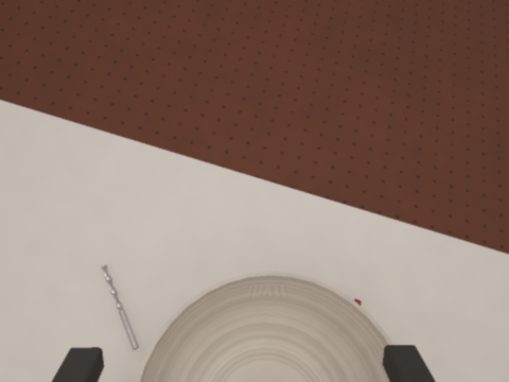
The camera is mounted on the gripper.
Is the drill bit at (121, 311) less than 96 mm from where the fingers end?
Answer:
No
Along the approach direction, how far must the gripper still advance to reach the spot at (269, 328), in millimeters?
Answer:
187 mm
Am I closer to the spot at (183, 328) or to the spot at (457, 210)?
Answer:
The spot at (183, 328)
sideways offset the spot at (269, 328) vs gripper
Give it in millimeters.
Answer:
Right: 19 mm
